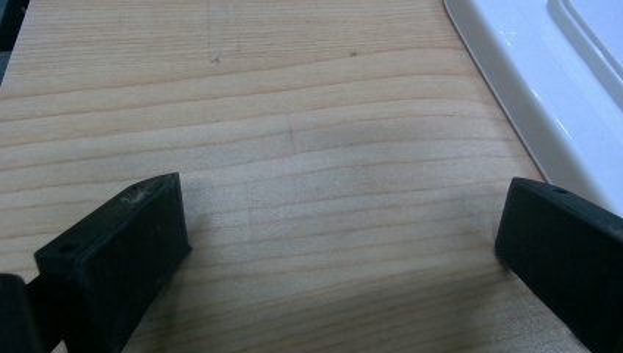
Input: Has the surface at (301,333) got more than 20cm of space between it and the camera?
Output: No
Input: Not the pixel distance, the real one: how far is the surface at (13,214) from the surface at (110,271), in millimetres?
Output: Roughly 68mm in a straight line.
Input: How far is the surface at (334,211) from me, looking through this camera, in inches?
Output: About 4.0in from the camera.
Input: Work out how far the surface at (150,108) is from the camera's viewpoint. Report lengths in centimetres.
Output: About 11.6cm from the camera.
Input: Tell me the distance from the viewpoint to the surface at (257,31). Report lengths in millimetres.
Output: That's 133mm.
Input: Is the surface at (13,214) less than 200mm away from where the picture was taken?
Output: Yes
